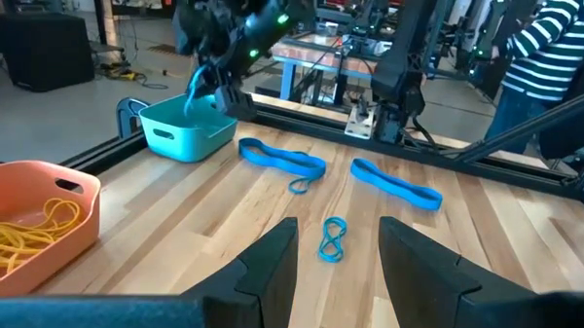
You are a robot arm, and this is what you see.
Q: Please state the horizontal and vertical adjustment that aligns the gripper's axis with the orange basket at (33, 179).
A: 11.2 inches left and 2.0 inches down
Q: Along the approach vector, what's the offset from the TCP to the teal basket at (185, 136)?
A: 12.7 inches
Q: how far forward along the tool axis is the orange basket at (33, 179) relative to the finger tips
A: 7.4 inches
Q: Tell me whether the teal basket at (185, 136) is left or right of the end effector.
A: left
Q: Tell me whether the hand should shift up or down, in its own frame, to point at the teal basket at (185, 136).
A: down
